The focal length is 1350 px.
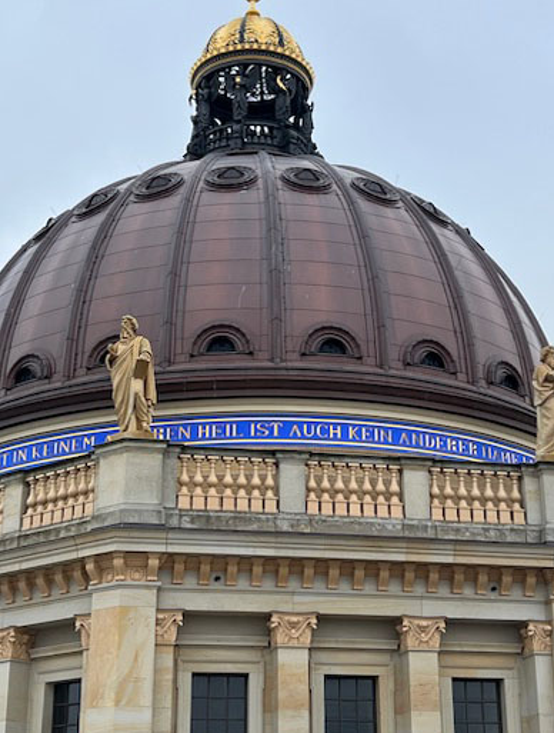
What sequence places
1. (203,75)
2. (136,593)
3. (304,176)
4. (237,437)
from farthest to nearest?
1. (203,75)
2. (304,176)
3. (237,437)
4. (136,593)

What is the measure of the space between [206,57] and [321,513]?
26029mm

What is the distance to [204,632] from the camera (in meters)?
21.4

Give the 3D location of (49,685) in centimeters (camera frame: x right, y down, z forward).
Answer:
(-376, 525, 2235)

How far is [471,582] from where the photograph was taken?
21.9 metres

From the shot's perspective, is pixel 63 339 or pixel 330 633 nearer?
pixel 330 633

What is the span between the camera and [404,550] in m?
21.4

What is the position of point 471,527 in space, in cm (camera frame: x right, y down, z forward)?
(315, 260, 2186)

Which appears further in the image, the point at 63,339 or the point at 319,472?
the point at 63,339

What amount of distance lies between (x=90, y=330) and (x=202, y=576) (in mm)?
11943

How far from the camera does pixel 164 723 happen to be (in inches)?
798

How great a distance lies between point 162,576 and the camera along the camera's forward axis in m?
21.0

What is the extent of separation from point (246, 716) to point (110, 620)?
8.90ft

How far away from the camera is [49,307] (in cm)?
3322

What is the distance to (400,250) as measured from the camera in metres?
33.6

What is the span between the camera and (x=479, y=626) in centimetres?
2215

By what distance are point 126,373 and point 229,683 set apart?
5.24 meters

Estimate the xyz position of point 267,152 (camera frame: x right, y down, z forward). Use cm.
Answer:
(-27, -633, 3999)

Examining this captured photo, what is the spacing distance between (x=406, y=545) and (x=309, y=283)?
11.3 m

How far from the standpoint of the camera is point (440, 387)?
100.0 feet

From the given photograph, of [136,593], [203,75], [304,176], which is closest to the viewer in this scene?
[136,593]

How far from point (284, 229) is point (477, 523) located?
12.7m

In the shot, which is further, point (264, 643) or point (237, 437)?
point (237, 437)
